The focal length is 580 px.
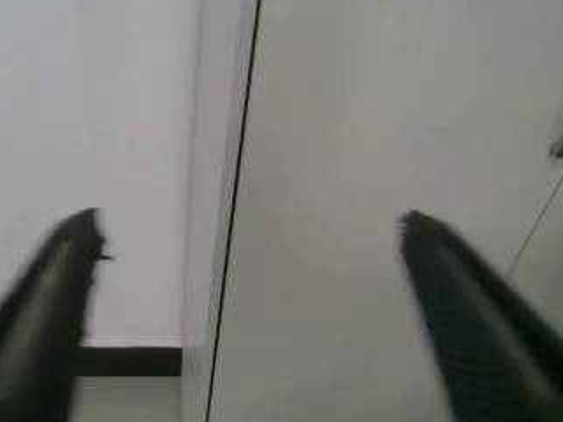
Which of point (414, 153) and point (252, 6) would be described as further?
point (414, 153)

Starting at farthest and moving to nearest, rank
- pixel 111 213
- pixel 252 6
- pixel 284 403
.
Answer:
pixel 111 213 → pixel 284 403 → pixel 252 6

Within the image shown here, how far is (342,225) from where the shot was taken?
1.423 feet

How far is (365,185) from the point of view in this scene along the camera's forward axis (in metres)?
0.416

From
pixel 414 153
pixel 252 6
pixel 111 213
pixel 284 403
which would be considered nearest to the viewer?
pixel 252 6

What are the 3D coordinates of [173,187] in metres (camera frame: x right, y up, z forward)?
(-0.136, 0.029, 0.703)

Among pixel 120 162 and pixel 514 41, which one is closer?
pixel 514 41

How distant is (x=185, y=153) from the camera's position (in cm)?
67.4

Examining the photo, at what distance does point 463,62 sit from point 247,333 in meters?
0.265

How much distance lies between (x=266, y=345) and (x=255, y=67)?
255 millimetres

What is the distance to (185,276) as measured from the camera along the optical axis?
2.559 feet

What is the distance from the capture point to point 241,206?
0.404 m

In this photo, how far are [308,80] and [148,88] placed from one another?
1.046ft

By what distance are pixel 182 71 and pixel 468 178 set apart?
0.335 metres

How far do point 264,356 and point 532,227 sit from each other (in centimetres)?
24.3

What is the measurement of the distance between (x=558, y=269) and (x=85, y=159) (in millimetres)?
502

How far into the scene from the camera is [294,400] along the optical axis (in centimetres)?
56.4

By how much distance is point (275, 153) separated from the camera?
0.385 metres

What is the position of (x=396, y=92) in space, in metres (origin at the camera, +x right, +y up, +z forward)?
(0.071, 0.074, 0.379)

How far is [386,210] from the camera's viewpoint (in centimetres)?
43.4

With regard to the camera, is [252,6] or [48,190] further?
[48,190]

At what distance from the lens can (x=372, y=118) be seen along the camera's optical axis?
38.6 centimetres

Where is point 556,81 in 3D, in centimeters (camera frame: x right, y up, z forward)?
(17.6, 8.3, 40.1)
